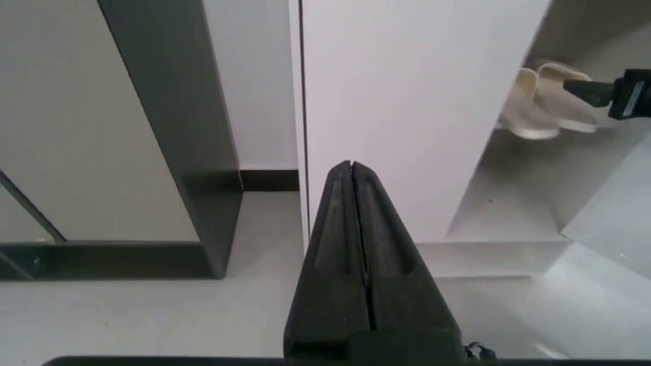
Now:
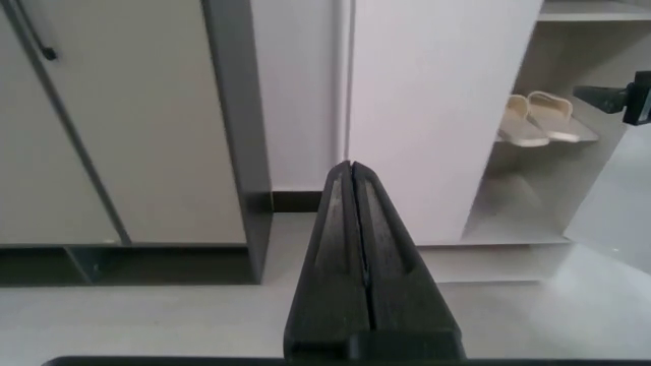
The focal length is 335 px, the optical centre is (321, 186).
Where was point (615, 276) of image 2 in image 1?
[613, 270]
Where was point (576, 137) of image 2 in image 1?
[591, 127]
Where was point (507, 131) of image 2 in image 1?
[508, 118]
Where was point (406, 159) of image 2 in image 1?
[380, 153]
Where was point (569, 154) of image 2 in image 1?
[580, 140]
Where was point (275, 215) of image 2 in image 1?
[245, 194]
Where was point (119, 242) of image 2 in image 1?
[52, 241]
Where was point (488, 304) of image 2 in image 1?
[472, 303]
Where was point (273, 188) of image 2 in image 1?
[240, 167]
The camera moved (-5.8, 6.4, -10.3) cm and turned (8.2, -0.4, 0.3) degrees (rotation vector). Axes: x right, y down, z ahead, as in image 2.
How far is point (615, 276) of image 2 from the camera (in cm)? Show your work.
Same point in image 1: (613, 270)
Lens distortion: too large to triangulate
Depth ≈ 77.0 cm
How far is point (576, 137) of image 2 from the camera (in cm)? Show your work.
Same point in image 1: (591, 127)
Lens distortion: small
With the camera's turn undone = (591, 127) rotated by (-8.2, 0.4, -0.3) degrees = (591, 174)
Parallax in y = 174 - 137 = 37 px
Pixels from centre = 174 - 186 = -12 px
Depth = (focal length * move down - pixels from centre * move ahead) / parallax = (335 * 6.4 - (-12) * (-10.3)) / 37 = (2144 - 123.6) / 37 = 2020.4 / 37 = 54.6 cm
